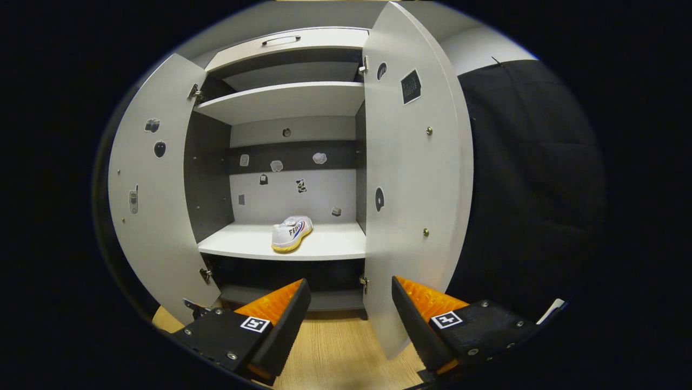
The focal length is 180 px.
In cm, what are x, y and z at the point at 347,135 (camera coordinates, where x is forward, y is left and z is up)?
(61.3, -0.2, 27.6)

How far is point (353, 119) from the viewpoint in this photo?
60.2cm

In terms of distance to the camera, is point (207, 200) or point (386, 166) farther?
point (207, 200)

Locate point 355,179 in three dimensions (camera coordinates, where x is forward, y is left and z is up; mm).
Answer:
(653, -33, 88)

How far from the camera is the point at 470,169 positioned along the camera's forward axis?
0.10 metres

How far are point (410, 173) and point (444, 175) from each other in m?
0.06

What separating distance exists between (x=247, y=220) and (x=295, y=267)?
0.30 meters

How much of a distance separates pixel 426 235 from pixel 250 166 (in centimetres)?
65.3

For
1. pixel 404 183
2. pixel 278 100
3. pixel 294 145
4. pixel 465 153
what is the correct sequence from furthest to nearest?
pixel 294 145 > pixel 278 100 > pixel 404 183 > pixel 465 153

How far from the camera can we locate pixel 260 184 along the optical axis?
0.60 meters

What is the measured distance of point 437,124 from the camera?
0.375 feet

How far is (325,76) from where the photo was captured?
49.9 cm

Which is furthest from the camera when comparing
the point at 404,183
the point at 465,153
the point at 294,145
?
the point at 294,145

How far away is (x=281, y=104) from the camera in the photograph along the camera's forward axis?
42.8cm

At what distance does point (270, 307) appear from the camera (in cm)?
9.2

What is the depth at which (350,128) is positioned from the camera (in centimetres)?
60.8

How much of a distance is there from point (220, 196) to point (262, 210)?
0.610 feet

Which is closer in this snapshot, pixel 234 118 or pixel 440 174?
pixel 440 174

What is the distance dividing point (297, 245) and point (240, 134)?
53.4 cm

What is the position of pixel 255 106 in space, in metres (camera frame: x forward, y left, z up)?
(0.410, 0.282, 0.326)

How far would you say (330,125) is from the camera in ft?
1.96

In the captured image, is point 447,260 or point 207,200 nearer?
point 447,260

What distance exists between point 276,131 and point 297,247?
47.7 cm
